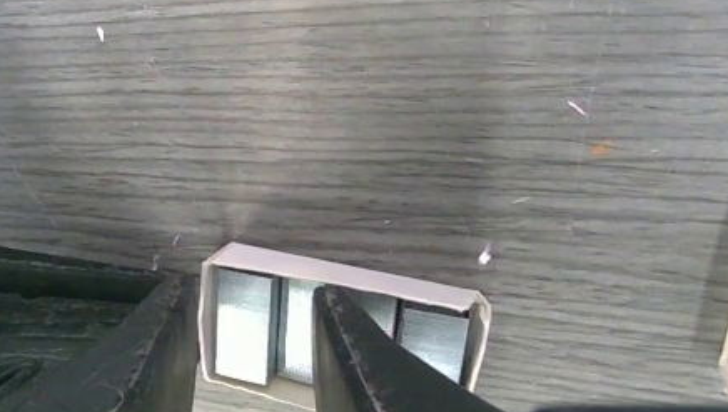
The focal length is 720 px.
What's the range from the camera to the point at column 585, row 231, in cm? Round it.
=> around 14 cm
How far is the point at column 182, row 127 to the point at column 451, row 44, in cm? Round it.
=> around 6 cm
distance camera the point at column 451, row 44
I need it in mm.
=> around 135 mm
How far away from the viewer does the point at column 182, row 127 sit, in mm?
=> around 155 mm
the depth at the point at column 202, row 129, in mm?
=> around 154 mm
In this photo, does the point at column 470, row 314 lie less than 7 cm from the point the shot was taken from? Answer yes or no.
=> no
